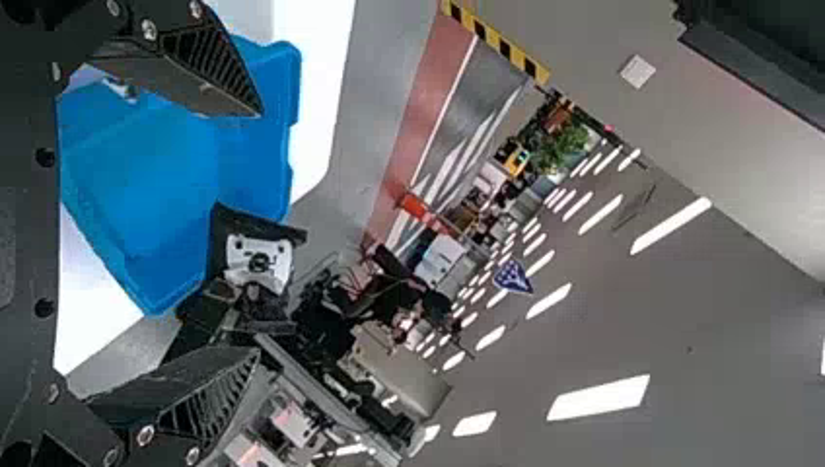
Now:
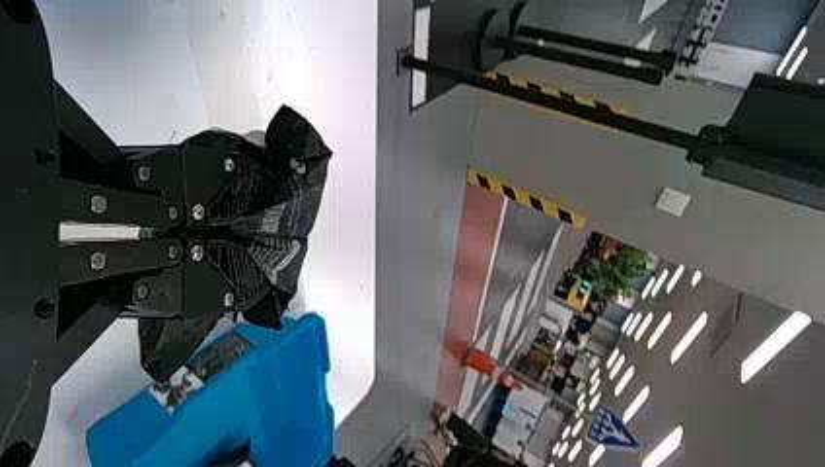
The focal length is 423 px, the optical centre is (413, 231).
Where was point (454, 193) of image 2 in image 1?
[422, 21]
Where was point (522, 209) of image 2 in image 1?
[487, 58]
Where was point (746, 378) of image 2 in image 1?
[635, 251]
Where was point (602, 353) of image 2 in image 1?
[521, 219]
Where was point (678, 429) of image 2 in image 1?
[568, 285]
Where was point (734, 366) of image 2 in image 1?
[629, 242]
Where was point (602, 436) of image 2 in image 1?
[506, 282]
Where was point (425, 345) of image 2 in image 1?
[364, 180]
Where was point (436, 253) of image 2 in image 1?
[392, 86]
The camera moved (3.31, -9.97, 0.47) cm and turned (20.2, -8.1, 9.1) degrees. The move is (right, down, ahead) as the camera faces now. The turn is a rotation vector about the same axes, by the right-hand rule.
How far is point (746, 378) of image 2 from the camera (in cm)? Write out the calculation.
In image 1: (635, 251)
Lens distortion: small
Without the rotation = (635, 251) rotated by (-20.2, 8.1, -9.1) degrees = (752, 370)
Parallax in y = 370 - 378 = -8 px, too small to triangulate
Depth ~ 409.4 cm
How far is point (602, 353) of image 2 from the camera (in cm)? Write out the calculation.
In image 1: (521, 219)
Lens distortion: small
Without the rotation = (521, 219) rotated by (-20.2, 8.1, -9.1) degrees = (604, 352)
Parallax in x = 604 - 602 = 2 px, too small to triangulate
Depth ~ 987.6 cm
